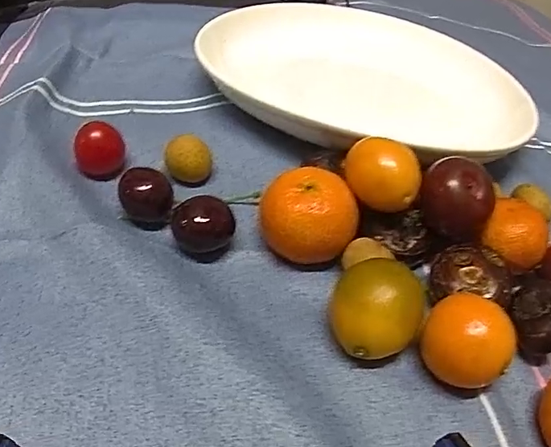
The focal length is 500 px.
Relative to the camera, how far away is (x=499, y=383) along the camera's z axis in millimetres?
177

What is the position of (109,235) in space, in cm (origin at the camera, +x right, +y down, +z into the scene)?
(-7.5, 0.4, 21.6)

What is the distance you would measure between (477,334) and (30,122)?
0.266 meters

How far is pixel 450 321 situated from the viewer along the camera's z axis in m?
0.172

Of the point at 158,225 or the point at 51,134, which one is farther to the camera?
the point at 51,134

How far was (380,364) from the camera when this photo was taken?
0.181 meters

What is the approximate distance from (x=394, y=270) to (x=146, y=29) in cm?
36.8

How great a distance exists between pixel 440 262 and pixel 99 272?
0.490 feet

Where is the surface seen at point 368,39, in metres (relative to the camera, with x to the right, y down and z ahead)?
(0.085, -0.168, 0.423)

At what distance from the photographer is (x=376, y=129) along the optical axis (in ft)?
1.010

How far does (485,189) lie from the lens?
0.206 metres

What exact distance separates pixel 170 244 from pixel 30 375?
0.085 meters

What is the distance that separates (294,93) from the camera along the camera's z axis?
33.6 centimetres

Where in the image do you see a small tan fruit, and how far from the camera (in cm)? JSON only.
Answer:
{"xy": [187, 158], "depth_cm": 25.0}

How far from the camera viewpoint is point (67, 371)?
16.5 centimetres

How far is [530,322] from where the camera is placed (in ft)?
0.619

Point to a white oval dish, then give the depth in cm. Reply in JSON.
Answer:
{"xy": [390, 55], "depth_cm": 41.0}

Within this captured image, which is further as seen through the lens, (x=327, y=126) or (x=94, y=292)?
(x=327, y=126)

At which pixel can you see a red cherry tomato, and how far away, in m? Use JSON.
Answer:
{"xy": [98, 149], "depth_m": 0.246}
